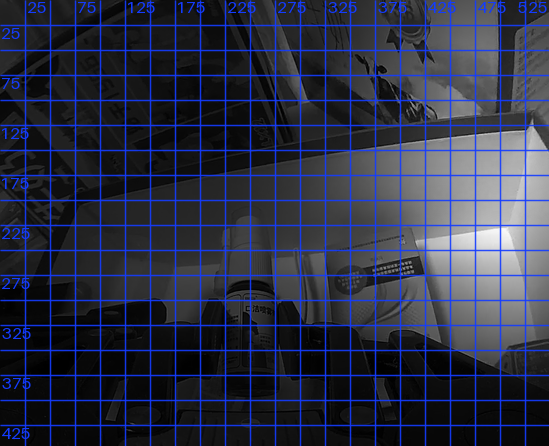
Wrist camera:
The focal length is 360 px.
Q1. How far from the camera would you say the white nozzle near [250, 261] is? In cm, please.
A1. 14.8

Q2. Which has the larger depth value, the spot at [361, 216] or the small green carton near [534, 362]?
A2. spot at [361, 216]

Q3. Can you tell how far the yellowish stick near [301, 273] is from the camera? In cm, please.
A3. 28.4

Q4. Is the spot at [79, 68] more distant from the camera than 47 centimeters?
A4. no

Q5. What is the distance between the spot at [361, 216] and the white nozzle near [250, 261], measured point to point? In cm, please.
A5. 13.5

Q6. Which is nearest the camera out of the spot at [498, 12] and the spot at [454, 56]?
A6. spot at [498, 12]

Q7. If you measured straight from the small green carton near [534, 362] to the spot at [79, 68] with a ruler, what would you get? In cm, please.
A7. 33.8

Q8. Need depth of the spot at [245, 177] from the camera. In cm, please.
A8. 23.8

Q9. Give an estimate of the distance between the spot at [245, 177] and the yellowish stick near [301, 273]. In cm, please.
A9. 9.2

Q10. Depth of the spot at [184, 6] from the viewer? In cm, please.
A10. 19.9

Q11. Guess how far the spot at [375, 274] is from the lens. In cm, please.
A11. 23.3

